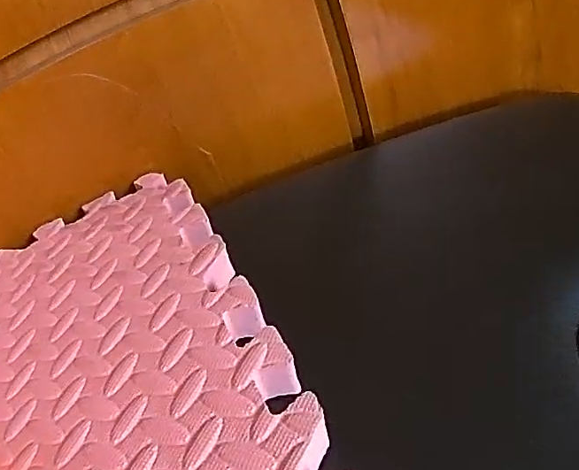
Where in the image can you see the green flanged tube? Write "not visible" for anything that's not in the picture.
not visible
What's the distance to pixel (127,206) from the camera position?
Roughly 15.7 inches.
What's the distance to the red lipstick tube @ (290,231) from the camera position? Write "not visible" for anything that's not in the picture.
not visible
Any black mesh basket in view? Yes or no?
No
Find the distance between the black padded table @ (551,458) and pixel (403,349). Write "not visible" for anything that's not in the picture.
It comes to 3.8 inches.
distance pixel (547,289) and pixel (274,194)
Roughly 8.3 inches.
